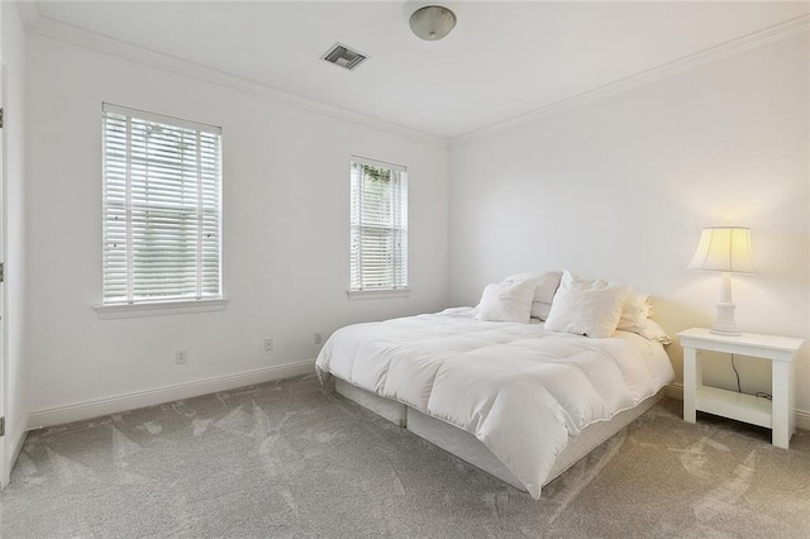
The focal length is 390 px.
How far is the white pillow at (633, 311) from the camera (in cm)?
298.6
